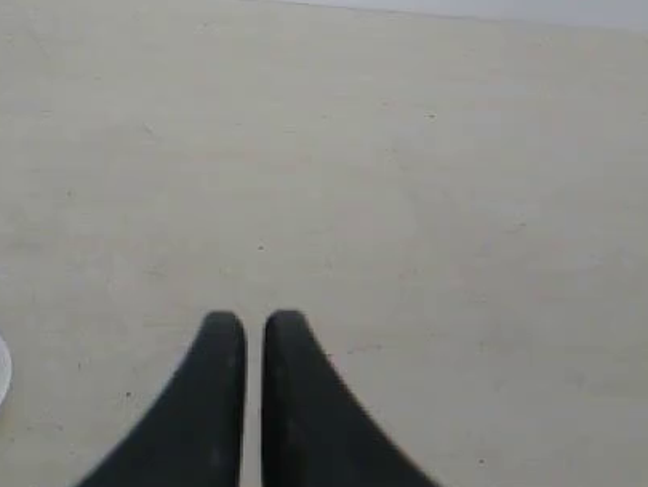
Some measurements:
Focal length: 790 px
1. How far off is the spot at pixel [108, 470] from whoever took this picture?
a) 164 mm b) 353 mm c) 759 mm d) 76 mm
d
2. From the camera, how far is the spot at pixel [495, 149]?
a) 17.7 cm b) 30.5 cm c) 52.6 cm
c
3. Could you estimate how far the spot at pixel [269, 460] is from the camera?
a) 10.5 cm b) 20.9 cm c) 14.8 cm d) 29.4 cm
a
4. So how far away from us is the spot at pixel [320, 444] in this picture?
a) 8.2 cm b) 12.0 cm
a
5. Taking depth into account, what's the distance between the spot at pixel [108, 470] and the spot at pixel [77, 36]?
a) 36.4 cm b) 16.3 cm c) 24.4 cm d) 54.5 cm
d
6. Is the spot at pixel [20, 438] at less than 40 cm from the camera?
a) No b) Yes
b
